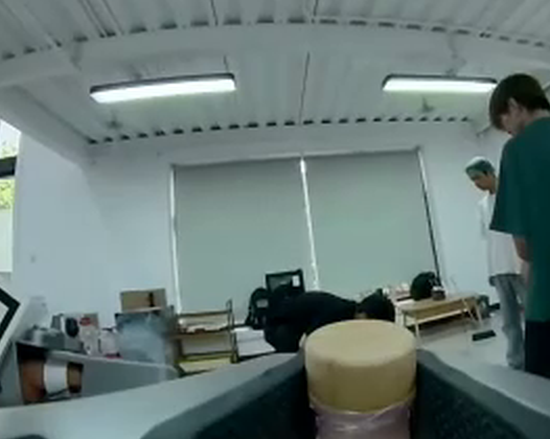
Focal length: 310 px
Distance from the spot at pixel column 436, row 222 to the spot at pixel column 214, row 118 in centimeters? 335 centimeters
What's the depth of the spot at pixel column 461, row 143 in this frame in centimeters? 418 centimeters
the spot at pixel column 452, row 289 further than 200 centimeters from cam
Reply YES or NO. YES
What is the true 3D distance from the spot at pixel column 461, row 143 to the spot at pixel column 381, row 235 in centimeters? 196 centimeters
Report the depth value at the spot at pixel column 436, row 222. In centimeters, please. 409 centimeters
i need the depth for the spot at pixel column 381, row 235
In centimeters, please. 425 centimeters
